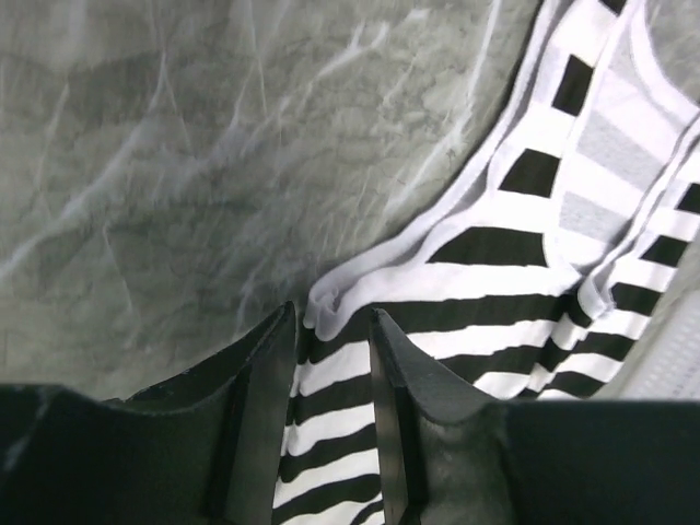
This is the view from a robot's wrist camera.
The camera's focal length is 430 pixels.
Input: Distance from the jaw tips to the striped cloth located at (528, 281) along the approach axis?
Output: Looking down the gripper's axis, the fingertips are behind the striped cloth located at (528, 281) by 6.8 cm.
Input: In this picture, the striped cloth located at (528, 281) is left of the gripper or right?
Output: In this image, the striped cloth located at (528, 281) sits on the gripper's right.
